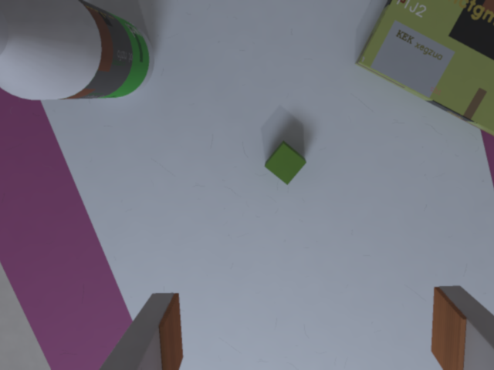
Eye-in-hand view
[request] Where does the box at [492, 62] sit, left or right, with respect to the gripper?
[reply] Hmm, right.
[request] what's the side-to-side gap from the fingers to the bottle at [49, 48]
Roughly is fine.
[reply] Roughly 12 cm to the left for the bottle at [49, 48].
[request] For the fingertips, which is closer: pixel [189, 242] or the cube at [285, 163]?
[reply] The cube at [285, 163] sits closer.
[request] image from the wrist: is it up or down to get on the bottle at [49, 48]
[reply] Up in the wrist-cam view.
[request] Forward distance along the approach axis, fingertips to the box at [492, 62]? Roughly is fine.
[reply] It's 24 cm.
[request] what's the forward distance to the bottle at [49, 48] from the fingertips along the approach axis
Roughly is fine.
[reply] The bottle at [49, 48] is 11 cm ahead.
